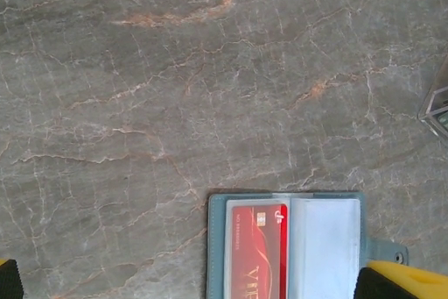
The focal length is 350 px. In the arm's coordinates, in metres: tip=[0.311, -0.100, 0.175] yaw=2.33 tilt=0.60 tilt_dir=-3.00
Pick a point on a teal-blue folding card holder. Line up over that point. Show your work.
Teal-blue folding card holder: at (328, 253)
Spot straight below the gripper: (105, 205)
Offset right in the picture ≈ 0.189 m
Offset up in the picture ≈ -0.051 m
Picture right, in the arm's axes = (cos(yaw), sin(yaw)) = (cos(2.33), sin(2.33)) = (-0.688, 0.725)
Picture up, in the arm's axes = (-sin(yaw), cos(yaw)) = (-0.725, -0.688)
Move = offset right × picture right + offset up × picture up = 0.189 × (-0.688, 0.725) + (-0.051) × (-0.725, -0.688) = (-0.093, 0.172) m
New position = tip + move = (0.311, -0.100) + (-0.093, 0.172) = (0.218, 0.072) m
Length of the move = √((-0.093)² + 0.172²) = 0.196 m
Lined up already (within 0.02 m)? 0.196 ≥ 0.02, so no
